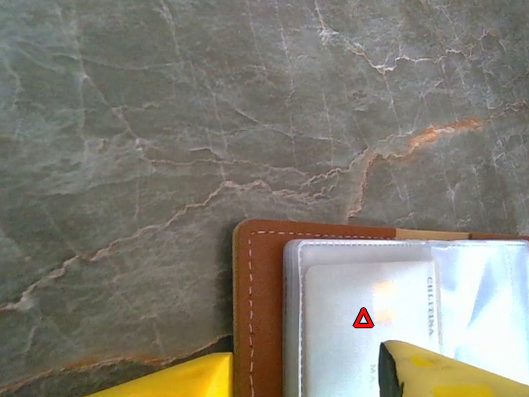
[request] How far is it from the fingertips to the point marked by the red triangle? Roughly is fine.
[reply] 0.02 m.
